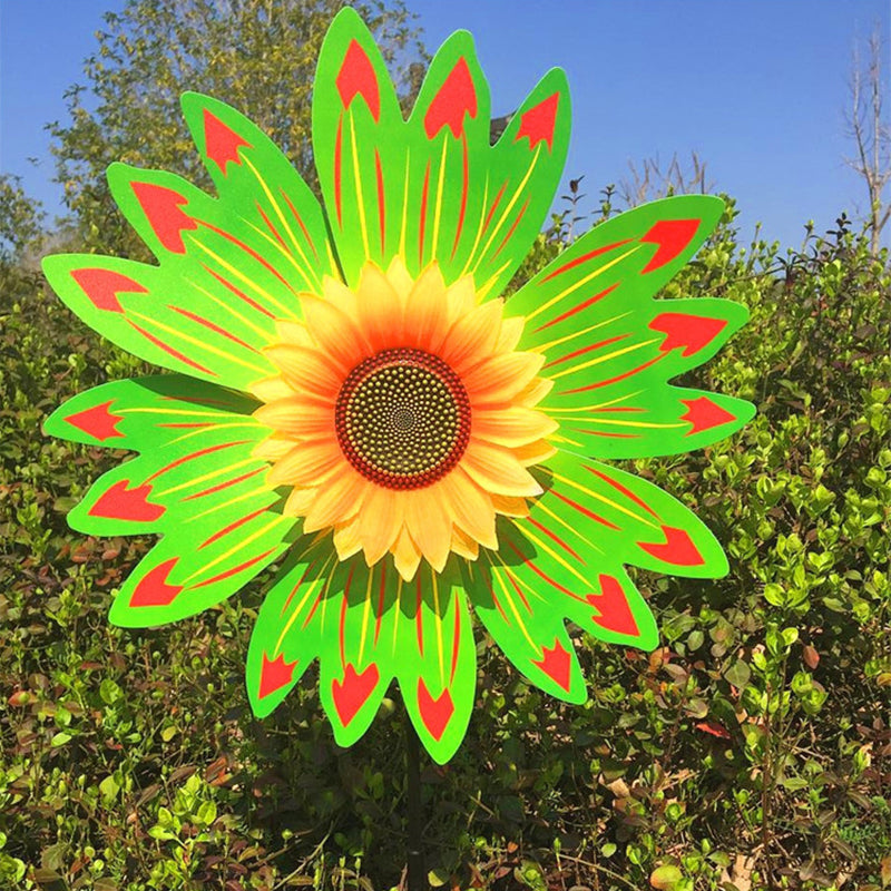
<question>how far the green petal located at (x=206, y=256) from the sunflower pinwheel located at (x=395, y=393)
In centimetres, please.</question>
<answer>12.7 cm</answer>
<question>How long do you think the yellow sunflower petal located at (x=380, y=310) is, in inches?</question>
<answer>1.7 in</answer>
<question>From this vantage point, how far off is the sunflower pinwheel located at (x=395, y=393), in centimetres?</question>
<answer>67.1 cm</answer>
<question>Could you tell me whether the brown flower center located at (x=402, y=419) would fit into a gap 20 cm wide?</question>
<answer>yes</answer>
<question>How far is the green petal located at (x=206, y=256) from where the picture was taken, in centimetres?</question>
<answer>69.4 cm</answer>
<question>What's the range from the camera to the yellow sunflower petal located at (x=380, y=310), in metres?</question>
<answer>0.666 m</answer>
